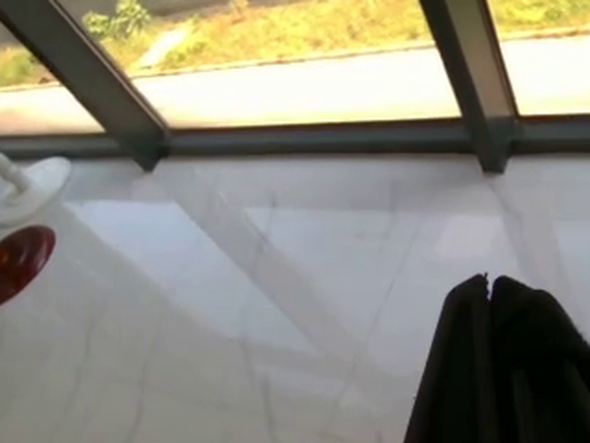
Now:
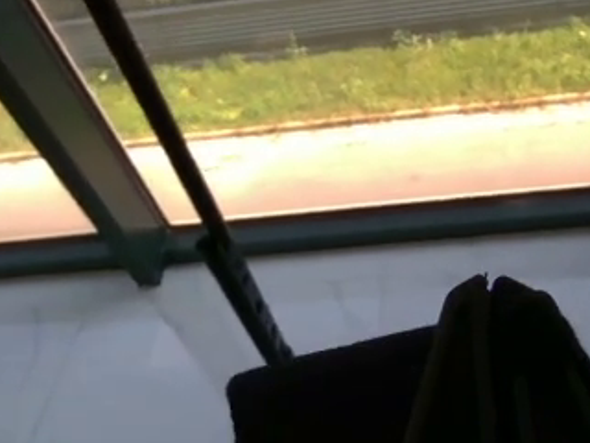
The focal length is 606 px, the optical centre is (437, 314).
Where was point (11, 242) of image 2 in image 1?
[378, 123]
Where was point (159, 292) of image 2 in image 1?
[502, 180]
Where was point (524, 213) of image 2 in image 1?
out of view
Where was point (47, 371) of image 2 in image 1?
[401, 240]
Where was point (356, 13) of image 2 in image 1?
out of view
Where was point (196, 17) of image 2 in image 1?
out of view
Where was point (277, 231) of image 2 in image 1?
out of view
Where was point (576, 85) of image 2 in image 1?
out of view
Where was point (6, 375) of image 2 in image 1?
[369, 239]
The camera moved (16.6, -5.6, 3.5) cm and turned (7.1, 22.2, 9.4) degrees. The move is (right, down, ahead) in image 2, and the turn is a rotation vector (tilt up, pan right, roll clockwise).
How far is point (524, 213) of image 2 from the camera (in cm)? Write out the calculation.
In image 1: out of view, so can't triangulate
Depth by eye ≈ 123.1 cm
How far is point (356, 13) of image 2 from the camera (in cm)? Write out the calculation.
In image 1: out of view, so can't triangulate
Depth by eye ≈ 97.1 cm
